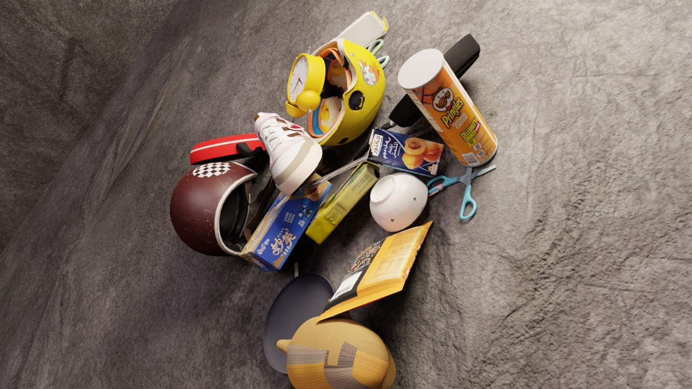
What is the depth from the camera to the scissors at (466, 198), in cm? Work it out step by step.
Opposite edges: (428, 196), (495, 166)
Real span across the line of sight: about 12.8 cm
Span in pixels = sqrt((495 - 428)^2 + (196 - 166)^2) = 73 px
Focal length: about 500 px
Distance = focal length * real span / span in pixels = 500 * 12.8 / 73 = 87.7 cm
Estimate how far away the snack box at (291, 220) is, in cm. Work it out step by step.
Opposite edges: (327, 181), (268, 271)
Real span across the line of sight: about 22.2 cm
Span in pixels = sqrt((327 - 268)^2 + (271 - 181)^2) = 108 px
Distance = focal length * real span / span in pixels = 500 * 22.2 / 108 = 102.8 cm
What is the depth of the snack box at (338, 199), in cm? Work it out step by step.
Opposite edges: (374, 164), (309, 237)
Real span across the line of sight: about 19.4 cm
Span in pixels = sqrt((374 - 309)^2 + (237 - 164)^2) = 98 px
Distance = focal length * real span / span in pixels = 500 * 19.4 / 98 = 99.0 cm
